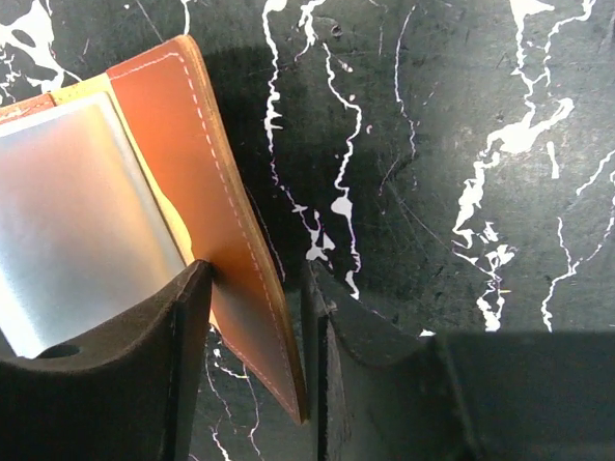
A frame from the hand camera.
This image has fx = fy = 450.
is the orange-brown leather cover near (162, 90) more right than the gripper fingers Answer: No.
Question for the scene: gripper goes 0.01 m ahead in its facing direction — is the orange-brown leather cover near (162, 90) still beyond it? Answer: Yes.
